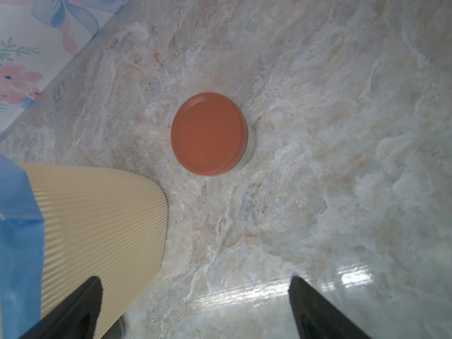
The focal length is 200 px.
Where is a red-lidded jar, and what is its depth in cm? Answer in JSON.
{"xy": [208, 133], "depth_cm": 20.8}
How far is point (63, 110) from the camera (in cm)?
47.0
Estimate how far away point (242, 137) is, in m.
0.20
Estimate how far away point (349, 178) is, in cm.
25.1
